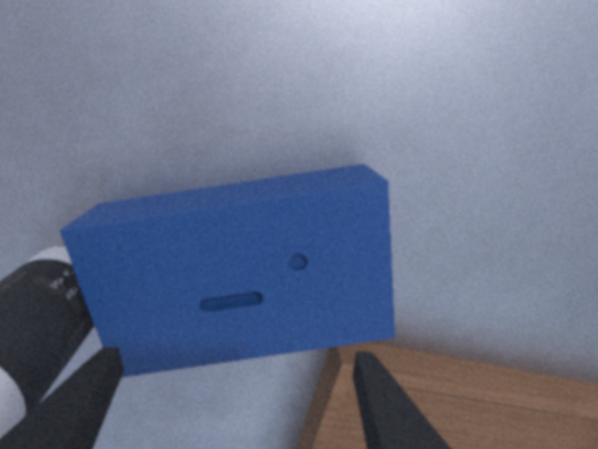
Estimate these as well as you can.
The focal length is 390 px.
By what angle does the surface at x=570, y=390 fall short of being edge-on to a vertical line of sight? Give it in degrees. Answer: 0 deg.
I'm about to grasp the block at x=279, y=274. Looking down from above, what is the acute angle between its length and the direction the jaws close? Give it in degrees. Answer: 10 deg.
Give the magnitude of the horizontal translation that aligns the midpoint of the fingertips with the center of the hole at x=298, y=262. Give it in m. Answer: 0.03 m.
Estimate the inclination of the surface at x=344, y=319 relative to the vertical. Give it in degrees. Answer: 90 deg.
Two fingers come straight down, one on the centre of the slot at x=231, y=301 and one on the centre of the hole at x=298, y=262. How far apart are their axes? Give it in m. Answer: 0.03 m.
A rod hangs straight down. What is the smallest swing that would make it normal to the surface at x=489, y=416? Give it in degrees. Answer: 0 deg.
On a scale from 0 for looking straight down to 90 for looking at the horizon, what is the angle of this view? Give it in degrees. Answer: 19 deg.
